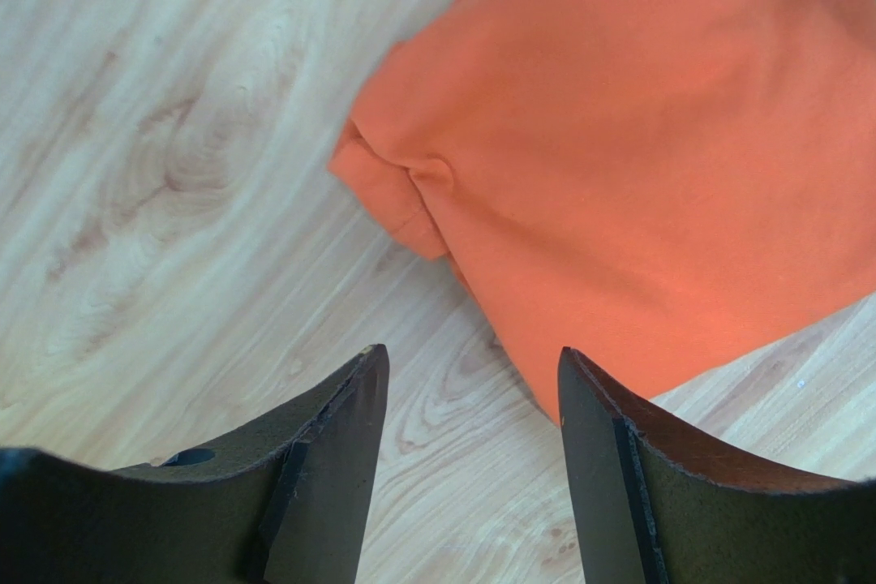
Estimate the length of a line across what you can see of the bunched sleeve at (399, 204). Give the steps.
Real span ≈ 7.4 cm
Endpoints: (340, 138), (444, 255)
Span in the image = √((444 − 340)² + (255 − 138)²) = 157 px
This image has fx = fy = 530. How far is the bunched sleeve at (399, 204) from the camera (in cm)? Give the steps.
Depth = focal length × real span / span in the image = 530 × 7.4 / 157 = 25.0 cm
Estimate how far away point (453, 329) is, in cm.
26.6
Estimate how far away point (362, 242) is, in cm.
26.2
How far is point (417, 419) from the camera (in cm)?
27.7
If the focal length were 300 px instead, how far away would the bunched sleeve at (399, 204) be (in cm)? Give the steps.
Depth = focal length × real span / span in the image = 300 × 7.4 / 157 = 14.1 cm
